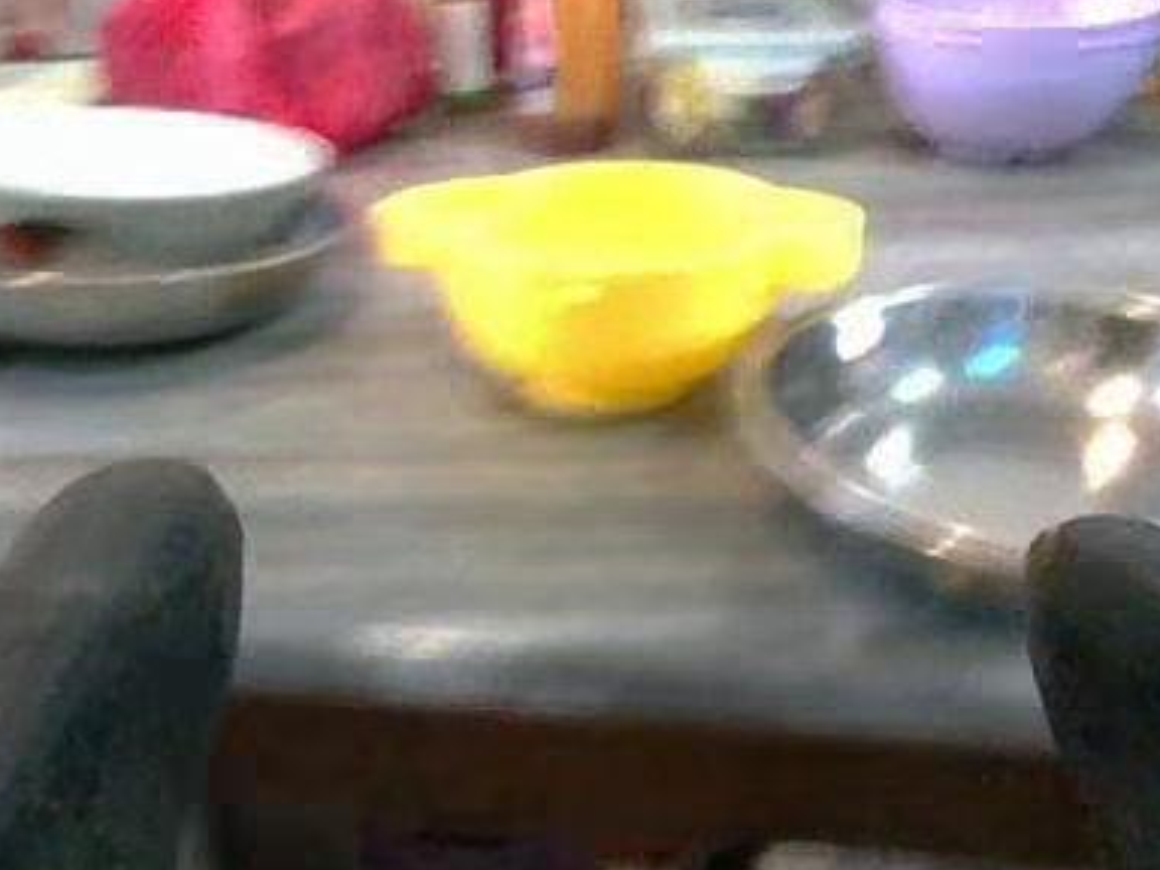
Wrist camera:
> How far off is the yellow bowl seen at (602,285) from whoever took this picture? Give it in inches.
13.6 in.
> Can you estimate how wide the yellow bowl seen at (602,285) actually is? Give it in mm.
120 mm.
